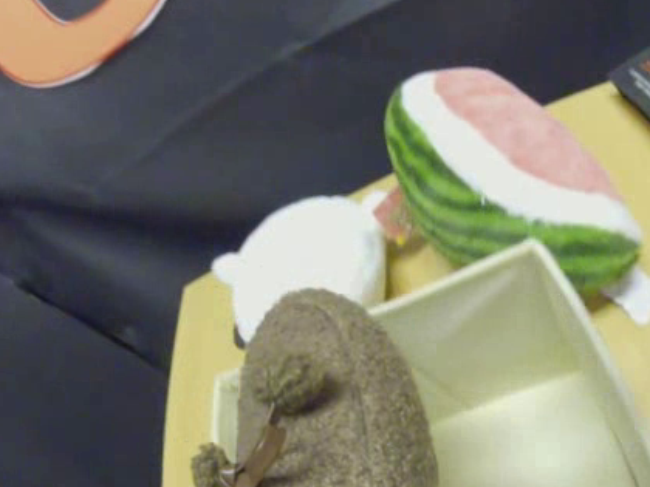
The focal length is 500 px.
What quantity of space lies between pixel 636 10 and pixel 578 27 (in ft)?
0.33

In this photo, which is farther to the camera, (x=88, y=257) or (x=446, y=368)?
(x=88, y=257)

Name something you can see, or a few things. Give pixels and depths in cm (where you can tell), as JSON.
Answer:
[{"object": "fuzzy brown shoe", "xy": [335, 430]}, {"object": "storage box", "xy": [573, 360]}, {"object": "white plush toy", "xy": [305, 251], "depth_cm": 42.5}, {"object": "watermelon plush", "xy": [503, 166], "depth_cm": 32.0}]

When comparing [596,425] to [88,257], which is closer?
[596,425]

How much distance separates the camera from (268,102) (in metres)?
0.63

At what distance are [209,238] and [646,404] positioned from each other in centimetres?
63.2

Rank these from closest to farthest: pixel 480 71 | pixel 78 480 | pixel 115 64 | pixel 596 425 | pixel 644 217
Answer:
pixel 596 425 < pixel 644 217 < pixel 480 71 < pixel 115 64 < pixel 78 480

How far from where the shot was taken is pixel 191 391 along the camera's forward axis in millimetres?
572

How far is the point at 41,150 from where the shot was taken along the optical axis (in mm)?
630

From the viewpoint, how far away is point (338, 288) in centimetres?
40.1

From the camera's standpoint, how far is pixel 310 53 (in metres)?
0.59

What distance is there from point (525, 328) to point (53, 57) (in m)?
0.68

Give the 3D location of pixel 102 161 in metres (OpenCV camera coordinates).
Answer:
(-0.321, -0.142, 0.655)

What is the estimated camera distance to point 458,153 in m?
0.34

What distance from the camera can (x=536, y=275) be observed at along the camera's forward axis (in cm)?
23.8

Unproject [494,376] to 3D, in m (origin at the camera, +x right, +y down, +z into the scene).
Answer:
(0.109, 0.099, 0.301)

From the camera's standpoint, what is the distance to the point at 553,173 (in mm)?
310

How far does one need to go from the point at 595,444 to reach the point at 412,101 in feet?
1.11
